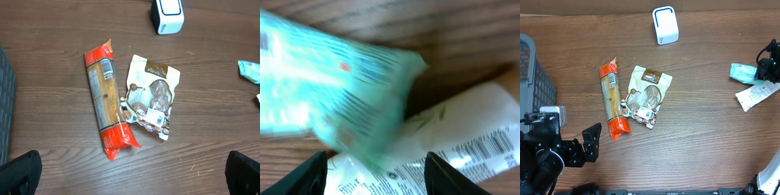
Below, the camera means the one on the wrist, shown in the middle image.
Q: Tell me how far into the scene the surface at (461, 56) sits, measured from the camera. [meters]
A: Roughly 0.126 m
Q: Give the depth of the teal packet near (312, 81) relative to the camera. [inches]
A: Roughly 4.7 in
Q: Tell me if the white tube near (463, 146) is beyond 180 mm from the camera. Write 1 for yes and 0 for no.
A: 0
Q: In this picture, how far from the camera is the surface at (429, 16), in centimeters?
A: Roughly 11.8 cm
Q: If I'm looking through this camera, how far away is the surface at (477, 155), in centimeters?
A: Roughly 10.5 cm
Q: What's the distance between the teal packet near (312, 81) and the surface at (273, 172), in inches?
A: Roughly 4.7 in
